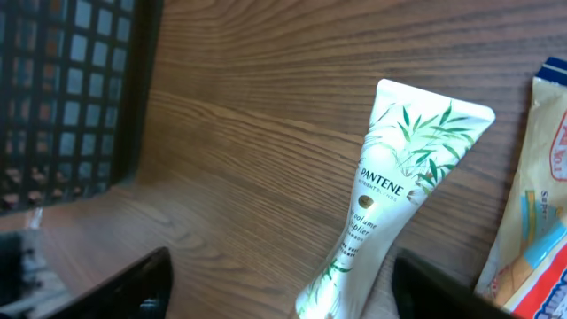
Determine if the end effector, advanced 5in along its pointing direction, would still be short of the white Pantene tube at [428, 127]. No
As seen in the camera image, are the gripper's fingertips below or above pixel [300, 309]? Above
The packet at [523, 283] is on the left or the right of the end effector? Right
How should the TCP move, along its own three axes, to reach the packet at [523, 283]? Right 10cm; down 3cm; forward 2cm
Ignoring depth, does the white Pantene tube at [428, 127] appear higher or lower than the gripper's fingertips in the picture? Higher
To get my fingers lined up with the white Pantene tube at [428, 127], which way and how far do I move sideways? Right 9cm
